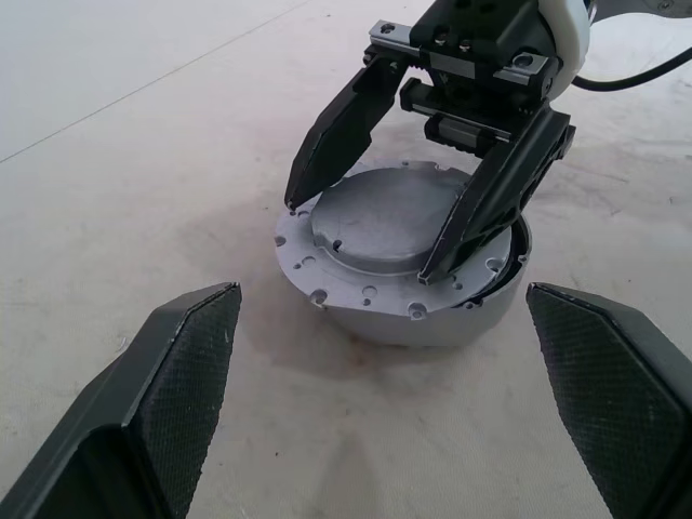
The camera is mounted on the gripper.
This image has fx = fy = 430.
What is the depth value of the motor housing at pixel (410, 319), in mm?
138mm
What's the distance to the point at (121, 325) from the camera position, in mm?
183mm
What depth would a depth sensor at the camera report for the point at (375, 169), in mm?
189mm
